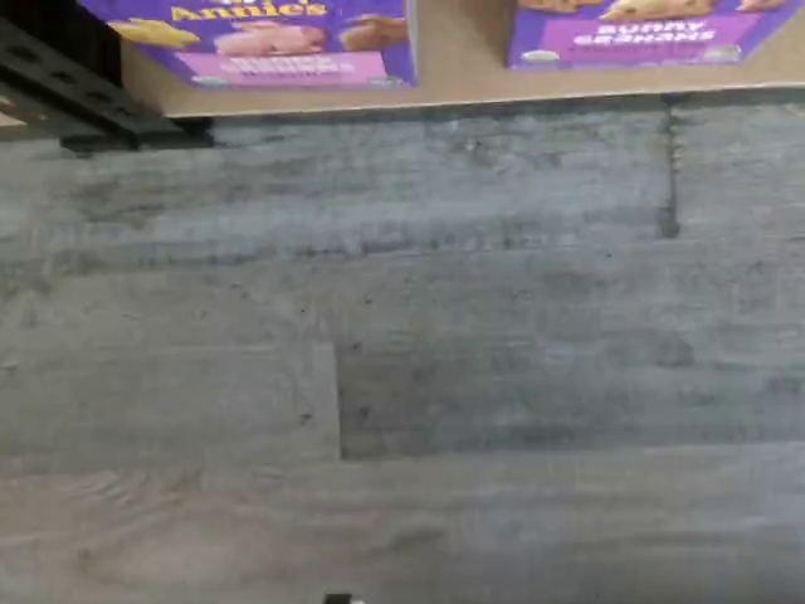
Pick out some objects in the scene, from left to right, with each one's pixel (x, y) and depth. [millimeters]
- purple cracker box: [206, 43], 368 mm
- purple cracker box: [550, 34], 397 mm

